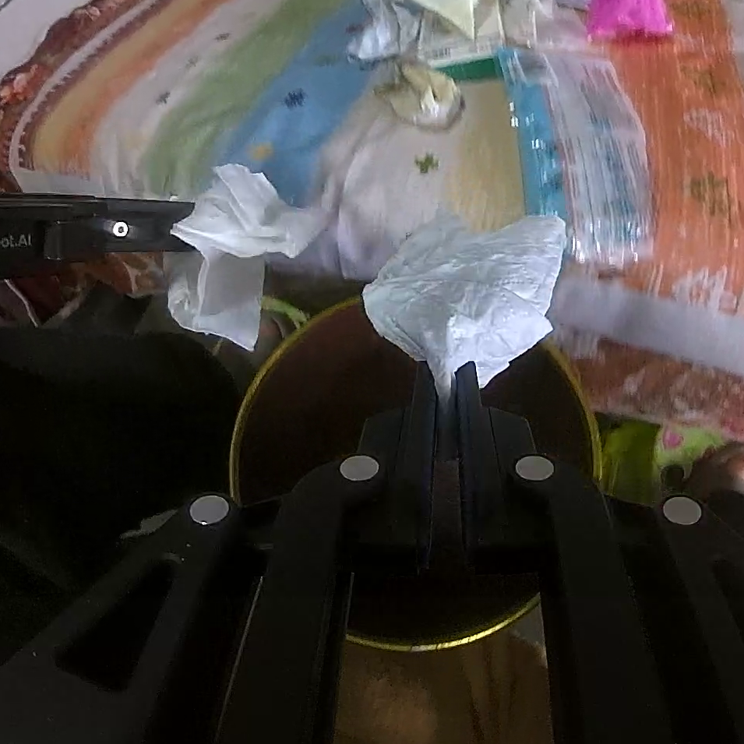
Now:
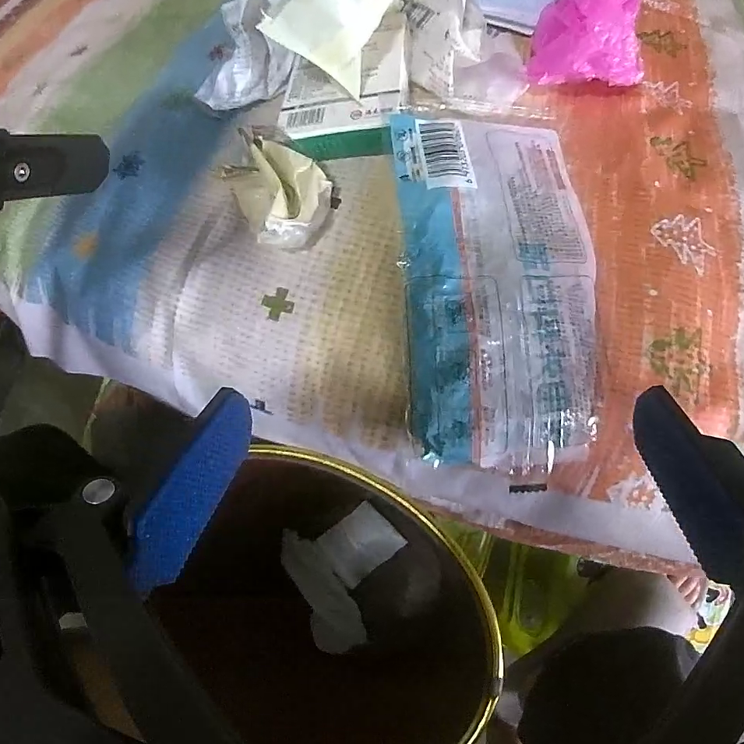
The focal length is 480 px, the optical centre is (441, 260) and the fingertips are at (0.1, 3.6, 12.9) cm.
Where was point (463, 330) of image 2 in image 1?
[558, 161]
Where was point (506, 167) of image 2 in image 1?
[578, 77]
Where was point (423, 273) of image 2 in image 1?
[528, 130]
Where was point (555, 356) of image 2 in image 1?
[622, 182]
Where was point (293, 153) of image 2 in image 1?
[432, 72]
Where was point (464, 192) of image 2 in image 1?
[551, 87]
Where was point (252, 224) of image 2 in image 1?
[403, 120]
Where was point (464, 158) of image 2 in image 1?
[549, 70]
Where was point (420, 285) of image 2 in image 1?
[527, 137]
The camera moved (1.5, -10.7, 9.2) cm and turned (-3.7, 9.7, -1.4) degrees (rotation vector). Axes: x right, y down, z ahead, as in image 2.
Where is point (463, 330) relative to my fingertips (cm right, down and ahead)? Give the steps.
Same point in image 1: (558, 161)
Lens distortion: small
With the camera's turn undone = (558, 161) rotated by (3.7, -9.7, 1.4) degrees = (478, 133)
Disparity in y = 133 - 330 = -197 px
Pixels from centre = 133 - 260 = -127 px
Depth = (focal length · move down - pixels from centre · move ahead) / disparity = (480 · (-10.7) - (-127) · 9.2) / (-197) = (-5136 - (-1168.4)) / (-197) = -3967.6 / (-197) = 20.1 cm
Right of the camera = (x - centre x) · depth / focal length = (463 - 441) · 20.1 / 480 = 0.9 cm
Down from the camera = (y - centre y) · depth / focal length = (330 - 260) · 20.1 / 480 = 2.9 cm
Offset = (right, down, depth) - fingertips = (0.9, 2.9, 20.1) - (0.1, 3.6, 12.9) = (0.8, -0.7, 7.2) cm
Between the fingers? no
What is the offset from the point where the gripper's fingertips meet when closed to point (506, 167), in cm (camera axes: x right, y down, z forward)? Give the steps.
Same point in image 1: (578, 77)
Lens distortion: too large to triangulate
Estimated depth ≈ 23.6 cm
Right of the camera = (x - centre x) · depth / focal length = (506 - 441) · 23.6 / 480 = 3.2 cm
Down from the camera = (y - centre y) · depth / focal length = (167 - 260) · 23.6 / 480 = -4.6 cm
Offset = (right, down, depth) - fingertips = (3.2, -4.6, 23.6) - (0.1, 3.6, 12.9) = (3.1, -8.2, 10.7) cm
Between the fingers? no
